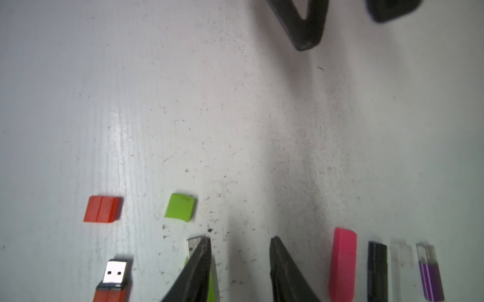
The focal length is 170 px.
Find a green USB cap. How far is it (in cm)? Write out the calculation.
Location: (182, 202)
Edges: (168, 204), (192, 210)
Size in pixels = sqrt((192 - 168)**2 + (210 - 204)**2) = 25 px
True size ~ 1.8 cm
Distance = focal length * true size / size in pixels = 170 * 1.8 / 25 = 12.2 cm
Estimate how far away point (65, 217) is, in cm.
11.8
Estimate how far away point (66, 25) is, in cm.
14.2
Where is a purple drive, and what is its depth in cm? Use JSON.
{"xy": [426, 250], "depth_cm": 17.4}
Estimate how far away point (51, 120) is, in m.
0.127
